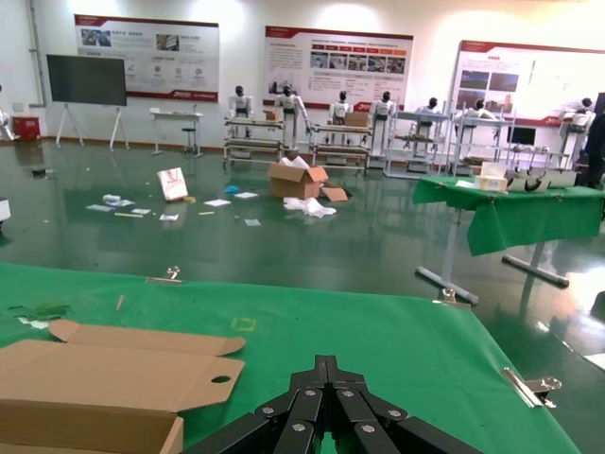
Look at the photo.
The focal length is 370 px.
For this image, is the camera closer to the spot at pixel (117, 55) or not, when compared with the spot at pixel (187, 241)?
No
From the camera, how far is the spot at pixel (14, 309), in meters? Leave out the unit.
0.60
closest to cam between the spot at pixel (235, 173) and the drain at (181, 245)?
Drain not found
